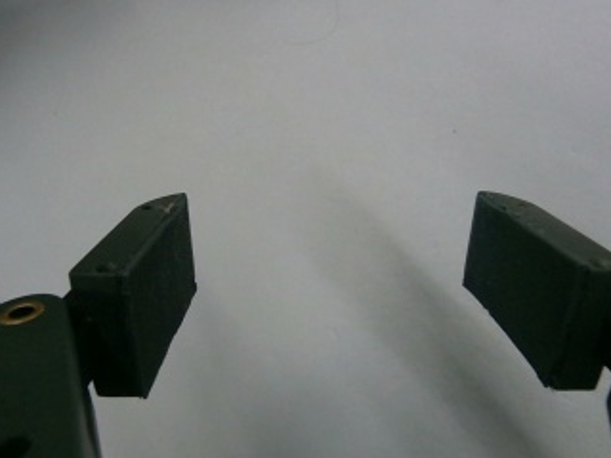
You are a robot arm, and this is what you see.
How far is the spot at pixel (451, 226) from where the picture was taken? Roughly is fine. 14 cm.
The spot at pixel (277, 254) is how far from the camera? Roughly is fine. I'd estimate 16 cm.
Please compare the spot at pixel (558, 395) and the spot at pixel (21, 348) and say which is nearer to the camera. The spot at pixel (21, 348) is nearer.
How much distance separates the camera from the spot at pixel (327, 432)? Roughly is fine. Estimated at 13 cm.
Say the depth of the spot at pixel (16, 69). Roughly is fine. Estimated at 26 cm.
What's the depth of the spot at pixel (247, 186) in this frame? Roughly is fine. Estimated at 17 cm.
